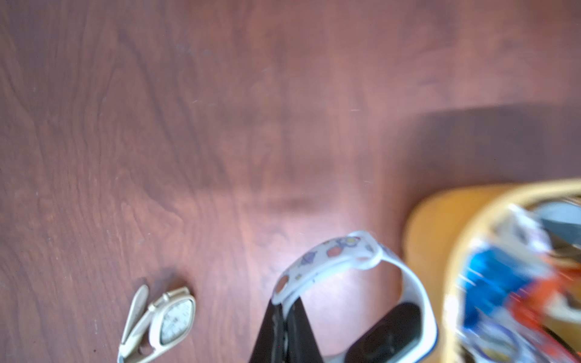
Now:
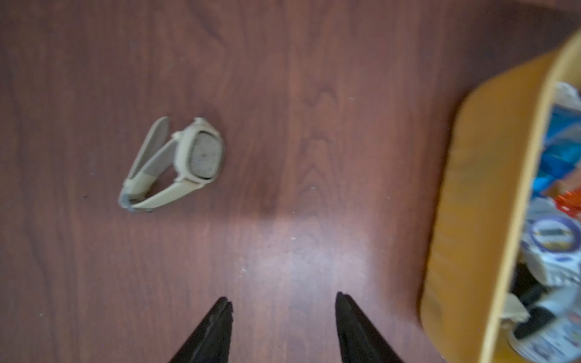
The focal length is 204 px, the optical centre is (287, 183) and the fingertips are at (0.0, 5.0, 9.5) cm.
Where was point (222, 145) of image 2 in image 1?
[191, 301]
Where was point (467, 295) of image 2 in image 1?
out of view
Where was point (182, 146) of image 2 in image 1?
[155, 324]
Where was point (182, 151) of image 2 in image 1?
[155, 329]
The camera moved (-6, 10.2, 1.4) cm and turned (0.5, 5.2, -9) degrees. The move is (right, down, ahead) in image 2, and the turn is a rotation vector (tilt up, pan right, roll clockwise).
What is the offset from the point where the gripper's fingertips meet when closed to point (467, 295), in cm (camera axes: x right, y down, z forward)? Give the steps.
In image 1: out of view, so can't triangulate
Depth ~ 13.2 cm
Right of the camera ~ 11.8 cm
Down from the camera ~ 6.8 cm
Offset = (right, down, depth) - fingertips = (11.8, 6.8, 13.2) - (0.0, 5.0, 9.5) = (11.8, 1.8, 3.7) cm
Would closing now pinch that exact spot? no
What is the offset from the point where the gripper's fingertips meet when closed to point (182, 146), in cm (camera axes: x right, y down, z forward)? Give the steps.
In image 1: (155, 324)
Lens distortion: small
With the camera's turn undone = (155, 324) rotated by (-0.5, -5.2, 9) degrees = (103, 311)
Parallax in y = 311 - 146 = 165 px
Pixels from centre = 311 - 183 = 128 px
Depth = (focal length * move down - pixels from centre * move ahead) / parallax = (204 * 10.2 - 128 * 1.4) / 165 = (2080.8 - 179.2) / 165 = 1901.6 / 165 = 11.5 cm
Right of the camera = (x - centre x) * depth / focal length = (182 - 287) * 11.5 / 204 = -5.9 cm
Down from the camera = (y - centre y) * depth / focal length = (146 - 183) * 11.5 / 204 = -2.1 cm
Offset = (right, down, depth) - fingertips = (-5.9, -2.1, 11.5) - (0.0, 5.0, 9.5) = (-5.9, -7.1, 2.0) cm
Would closing now pinch that exact spot? no
